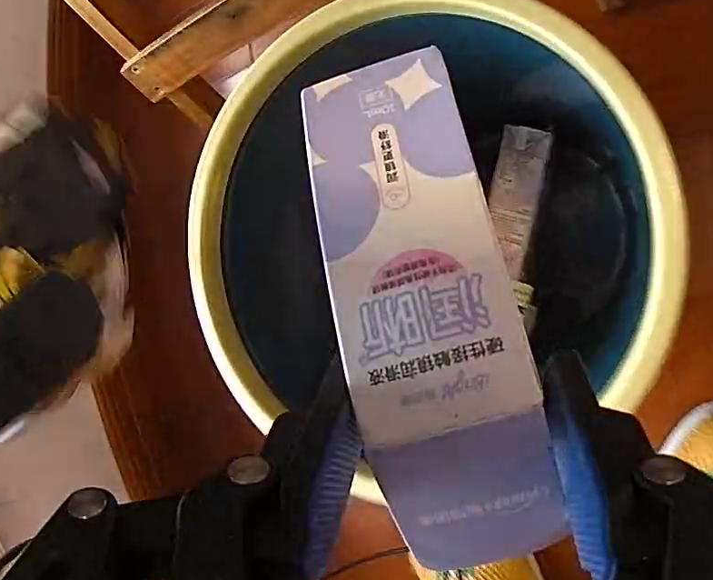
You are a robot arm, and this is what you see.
Prompt: How far does the spot at pixel 605,437 lie from the point of view of this shot?
Response: 84 millimeters.

Prompt: Say which is nearer to the lens: the spot at pixel 466,294 or the spot at pixel 540,37.
Response: The spot at pixel 466,294.

Prompt: Does the spot at pixel 286,120 sit beyond the 200 millimeters mark from the camera?
Response: Yep.

Prompt: How far is the spot at pixel 331,137 from where the picture was taken?
Response: 121 millimeters.

Prompt: How far away from the viewer does the spot at pixel 651,73 sit?
Response: 395 millimeters.

